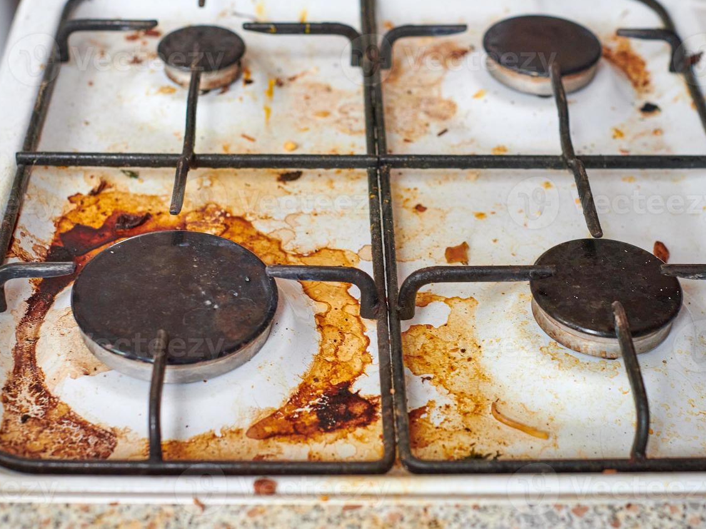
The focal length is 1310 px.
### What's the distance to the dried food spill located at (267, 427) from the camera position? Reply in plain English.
The dried food spill located at (267, 427) sits 25.7 inches from the camera.

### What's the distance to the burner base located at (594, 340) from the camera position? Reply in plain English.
The burner base located at (594, 340) sits 26.6 inches from the camera.

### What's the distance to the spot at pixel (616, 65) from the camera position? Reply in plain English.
The spot at pixel (616, 65) sits 35.0 inches from the camera.

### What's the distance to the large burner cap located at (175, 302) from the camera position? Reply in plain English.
The large burner cap located at (175, 302) sits 26.1 inches from the camera.

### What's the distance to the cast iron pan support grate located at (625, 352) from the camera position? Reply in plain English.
The cast iron pan support grate located at (625, 352) sits 25.5 inches from the camera.

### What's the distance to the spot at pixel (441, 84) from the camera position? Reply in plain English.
The spot at pixel (441, 84) sits 33.9 inches from the camera.

